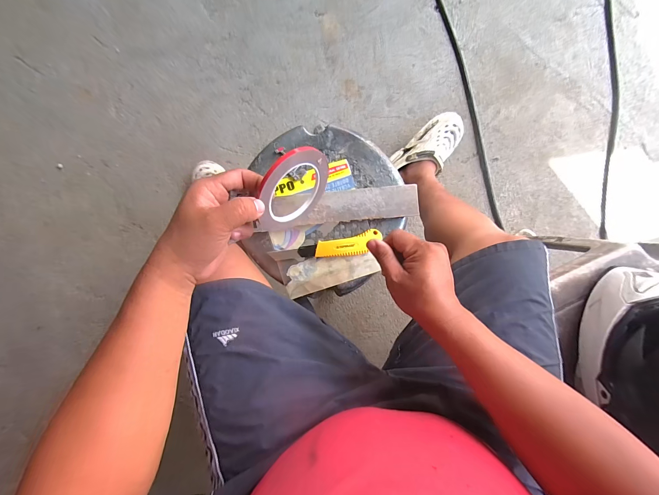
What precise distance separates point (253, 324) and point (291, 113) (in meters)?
0.796

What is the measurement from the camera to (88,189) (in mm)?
974

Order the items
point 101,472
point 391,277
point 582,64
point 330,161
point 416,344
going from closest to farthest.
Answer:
point 101,472, point 391,277, point 416,344, point 330,161, point 582,64

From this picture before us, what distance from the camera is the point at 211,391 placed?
1.238ft

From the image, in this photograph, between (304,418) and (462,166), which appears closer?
(304,418)

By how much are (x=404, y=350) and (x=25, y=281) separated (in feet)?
4.269

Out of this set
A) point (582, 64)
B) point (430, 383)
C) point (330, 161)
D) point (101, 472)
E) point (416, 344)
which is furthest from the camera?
point (582, 64)

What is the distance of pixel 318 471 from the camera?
27.1 centimetres

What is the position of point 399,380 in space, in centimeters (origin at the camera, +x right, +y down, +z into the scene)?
(10.5, 19.9, 42.8)

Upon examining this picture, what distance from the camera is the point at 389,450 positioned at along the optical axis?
0.917ft

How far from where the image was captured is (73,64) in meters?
0.986

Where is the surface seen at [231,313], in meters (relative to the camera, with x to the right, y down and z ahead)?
(-0.136, 0.092, 0.401)

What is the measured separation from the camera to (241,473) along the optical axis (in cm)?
35.9

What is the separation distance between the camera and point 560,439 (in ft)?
0.878

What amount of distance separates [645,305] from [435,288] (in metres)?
0.348

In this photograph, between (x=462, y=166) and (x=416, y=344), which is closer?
(x=416, y=344)

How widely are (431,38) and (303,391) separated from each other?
1.125m

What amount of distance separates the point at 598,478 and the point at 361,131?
0.932m

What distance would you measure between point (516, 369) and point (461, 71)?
3.231ft

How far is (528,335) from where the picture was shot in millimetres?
406

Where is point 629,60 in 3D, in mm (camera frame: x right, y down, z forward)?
(960, -598, 914)

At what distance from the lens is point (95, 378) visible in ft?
0.849

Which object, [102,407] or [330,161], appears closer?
[102,407]
